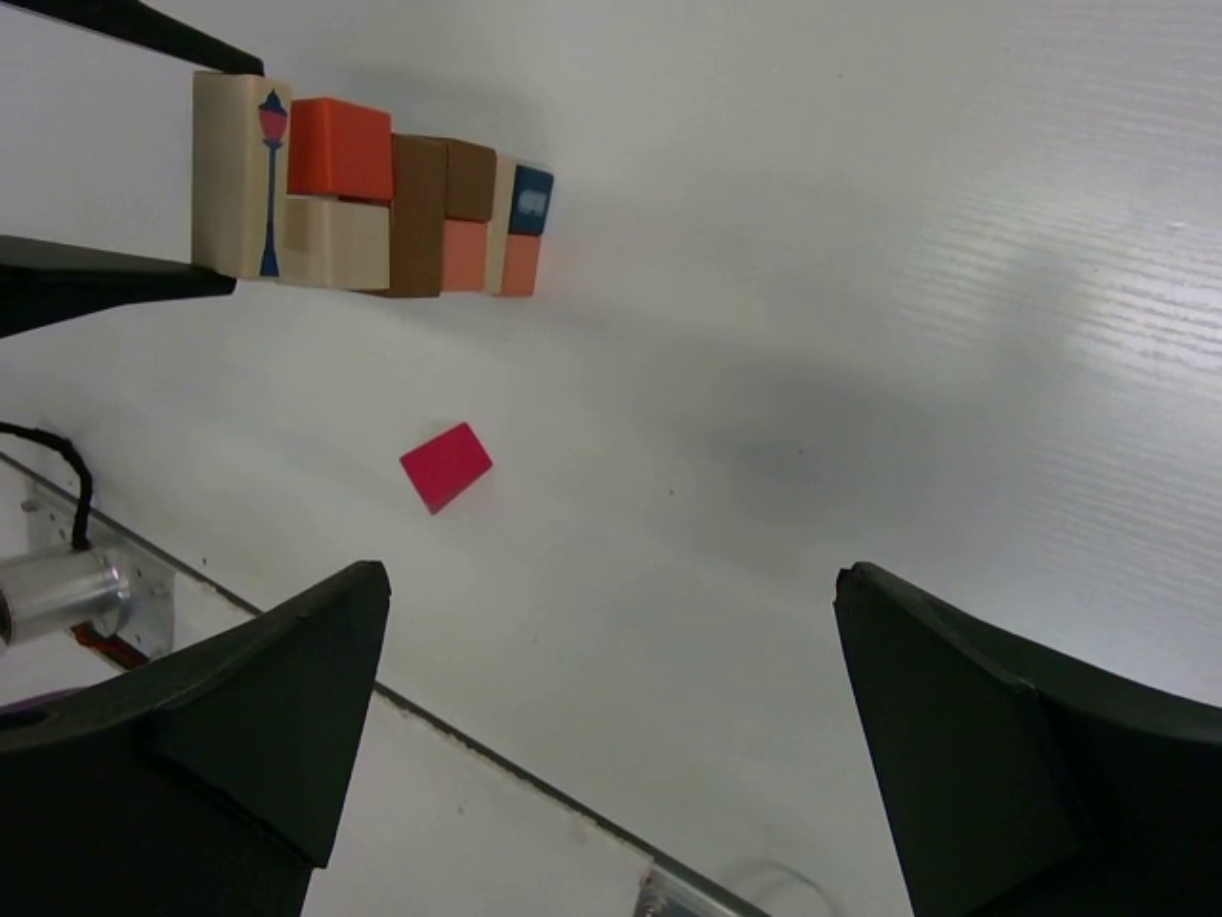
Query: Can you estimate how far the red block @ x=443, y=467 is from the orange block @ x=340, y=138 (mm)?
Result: approx. 190 millimetres
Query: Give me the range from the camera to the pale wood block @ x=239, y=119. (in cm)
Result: approx. 21.9 centimetres
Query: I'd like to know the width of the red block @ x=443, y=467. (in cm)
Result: approx. 4.0 centimetres
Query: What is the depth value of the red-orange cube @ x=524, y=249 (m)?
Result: approx. 0.359 metres
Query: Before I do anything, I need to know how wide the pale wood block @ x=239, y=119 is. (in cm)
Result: approx. 2.8 centimetres
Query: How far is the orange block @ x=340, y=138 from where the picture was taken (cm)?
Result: approx. 24.8 centimetres
